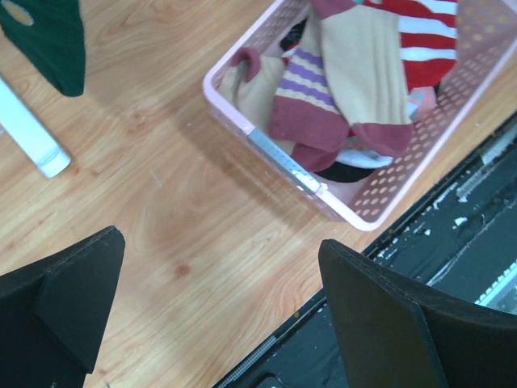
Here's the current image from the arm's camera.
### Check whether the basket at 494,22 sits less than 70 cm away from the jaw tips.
yes

